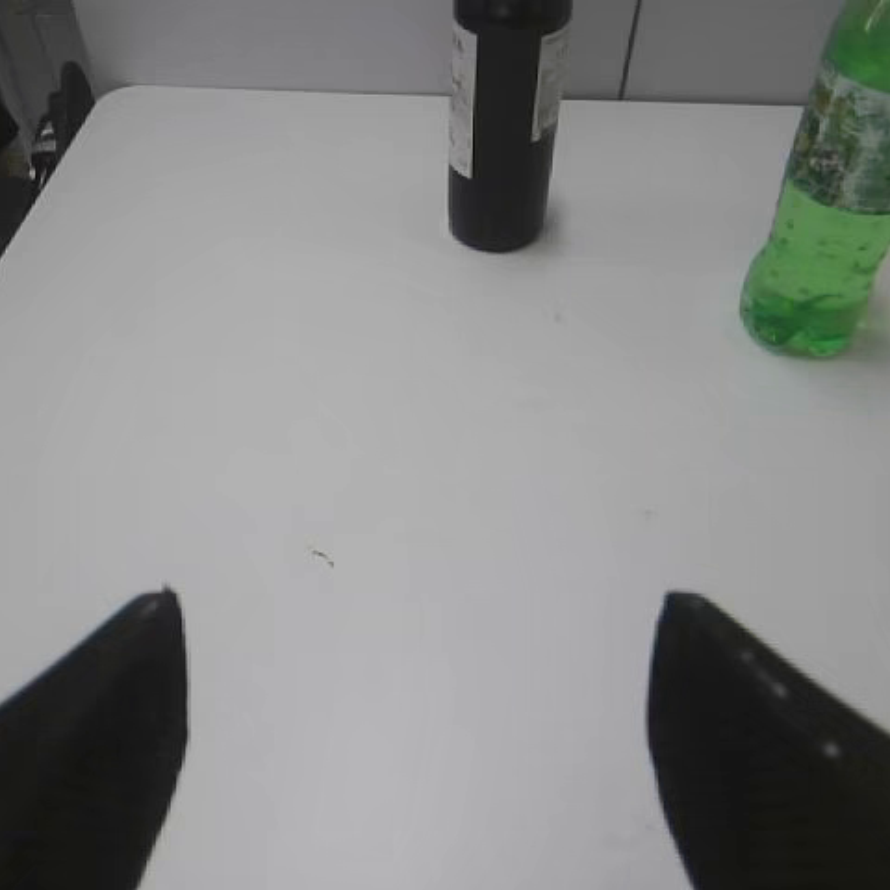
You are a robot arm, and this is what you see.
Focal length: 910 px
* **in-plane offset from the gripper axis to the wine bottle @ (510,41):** 49 mm right, then 88 mm up
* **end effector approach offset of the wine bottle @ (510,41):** 366 mm
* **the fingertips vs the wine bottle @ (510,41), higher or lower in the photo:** lower
